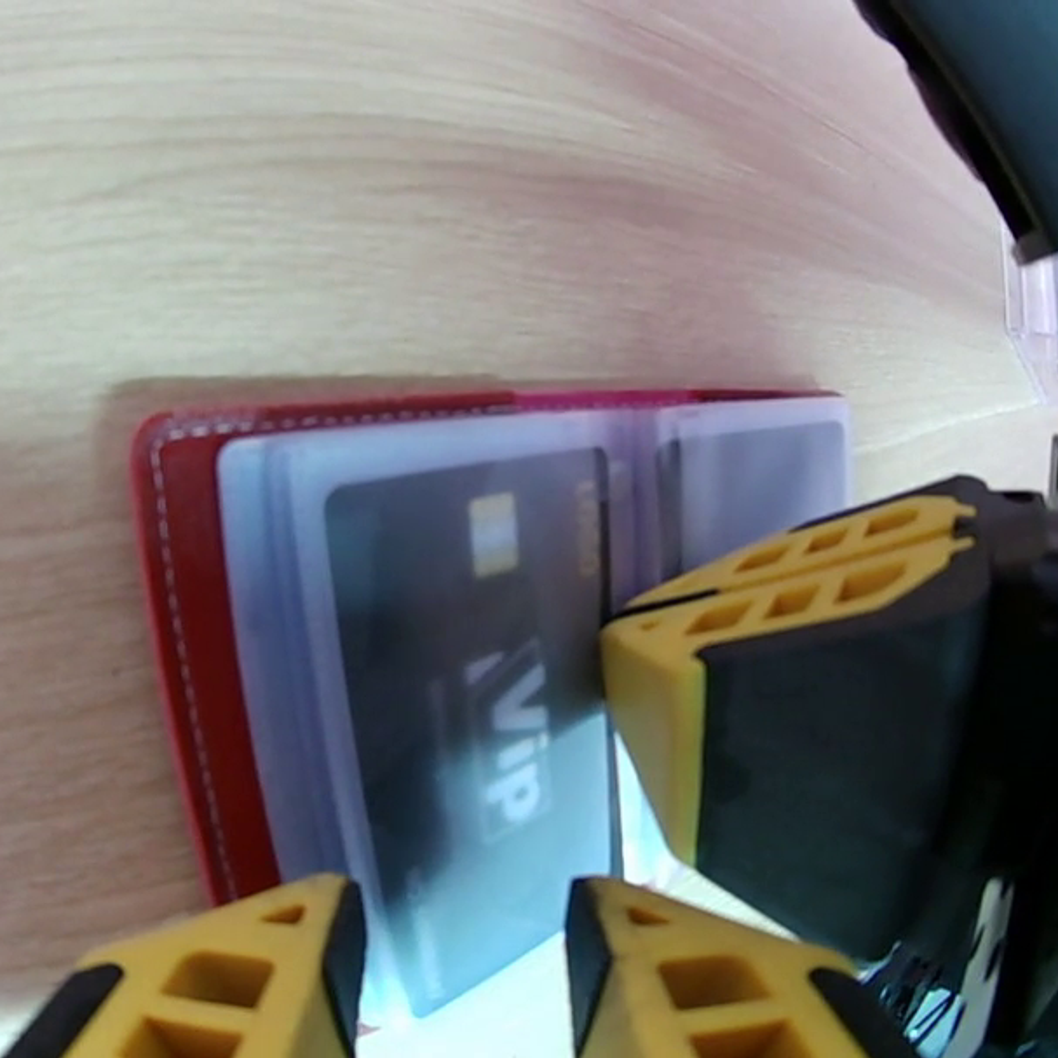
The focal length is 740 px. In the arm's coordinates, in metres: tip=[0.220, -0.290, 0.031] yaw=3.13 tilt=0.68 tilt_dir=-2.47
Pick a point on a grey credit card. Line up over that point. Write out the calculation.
Grey credit card: pixel (447, 664)
Where the gripper would land: (417, 864)
Gap right in the picture: about 0.005 m
Gap up in the picture: about 0.031 m
Picture right, in the arm's axes = (cos(yaw), sin(yaw)) = (cos(3.13), sin(3.13)) = (-1.000, 0.012)
Picture up, in the arm's axes = (-sin(yaw), cos(yaw)) = (-0.012, -1.000)
Move = gap right * picture right + gap up * picture up = 0.005 * (-1.000, 0.012) + 0.031 * (-0.012, -1.000) = (-0.005, -0.031) m
Goal = tip + move = (0.220, -0.290) + (-0.005, -0.031) = (0.215, -0.321) m
Distance to move = sqrt((-0.005)^2 + (-0.031)^2) = 0.031 m
Lined up before moving (within 0.02 m)? 0.031 >= 0.02, so no
